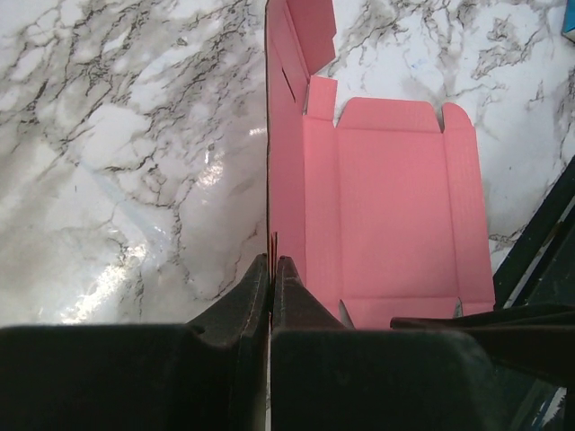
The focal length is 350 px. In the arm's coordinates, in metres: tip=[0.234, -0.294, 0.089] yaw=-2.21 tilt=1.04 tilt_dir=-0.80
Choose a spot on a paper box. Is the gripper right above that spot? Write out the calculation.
Paper box: pixel (375, 206)
Going straight down, the gripper lands at: (249, 266)
Offset right in the picture: about 0.086 m
Offset up in the picture: about 0.039 m
Picture right, in the arm's axes = (cos(yaw), sin(yaw)) = (cos(-2.21), sin(-2.21)) = (-0.597, -0.803)
Picture up, in the arm's axes = (-sin(yaw), cos(yaw)) = (0.803, -0.597)
Move = offset right * picture right + offset up * picture up = 0.086 * (-0.597, -0.803) + 0.039 * (0.803, -0.597) = (-0.020, -0.092) m
Goal = tip + move = (0.234, -0.294) + (-0.020, -0.092) = (0.214, -0.386) m
Length of the move = sqrt((-0.020)^2 + (-0.092)^2) = 0.094 m
Lined up (within 0.02 m)? 0.094 >= 0.02, so no
